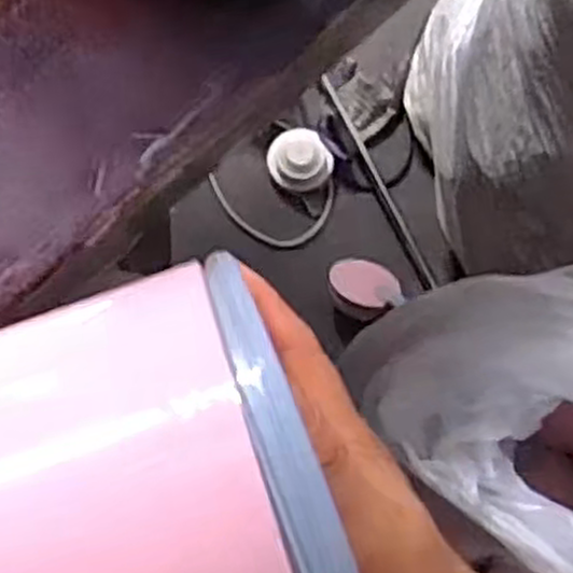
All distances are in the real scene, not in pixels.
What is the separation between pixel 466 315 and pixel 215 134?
0.232 meters

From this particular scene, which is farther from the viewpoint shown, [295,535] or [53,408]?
[53,408]

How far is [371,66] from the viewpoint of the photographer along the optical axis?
1155 mm

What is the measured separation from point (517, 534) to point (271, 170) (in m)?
0.681

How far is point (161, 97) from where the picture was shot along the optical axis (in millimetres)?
379

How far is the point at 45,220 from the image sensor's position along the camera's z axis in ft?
1.179

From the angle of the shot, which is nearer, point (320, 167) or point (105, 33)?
point (105, 33)

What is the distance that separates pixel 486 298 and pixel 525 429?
3.55 inches

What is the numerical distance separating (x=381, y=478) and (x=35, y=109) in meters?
0.223

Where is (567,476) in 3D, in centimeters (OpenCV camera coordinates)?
(23.5, 16.0, 75.7)

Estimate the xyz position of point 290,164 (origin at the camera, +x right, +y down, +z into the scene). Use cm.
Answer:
(0.3, -16.1, 111.0)

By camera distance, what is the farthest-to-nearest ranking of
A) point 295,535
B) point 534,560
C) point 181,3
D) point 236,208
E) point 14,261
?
point 236,208 > point 534,560 > point 181,3 > point 14,261 > point 295,535

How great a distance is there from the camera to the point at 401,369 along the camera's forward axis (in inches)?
22.17

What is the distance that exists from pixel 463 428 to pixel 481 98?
0.351 meters

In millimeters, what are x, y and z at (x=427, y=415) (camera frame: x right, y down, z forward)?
(89, 82, 561)

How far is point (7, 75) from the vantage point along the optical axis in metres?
0.373

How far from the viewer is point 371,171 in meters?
1.136

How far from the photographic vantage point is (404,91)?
114.7 cm

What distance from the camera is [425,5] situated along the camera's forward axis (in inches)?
43.75

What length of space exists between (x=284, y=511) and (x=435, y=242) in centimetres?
94.9

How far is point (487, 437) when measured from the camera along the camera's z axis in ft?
1.827

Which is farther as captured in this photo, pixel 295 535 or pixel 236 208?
pixel 236 208

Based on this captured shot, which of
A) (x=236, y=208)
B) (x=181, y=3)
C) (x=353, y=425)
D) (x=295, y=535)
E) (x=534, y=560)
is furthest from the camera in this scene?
(x=236, y=208)
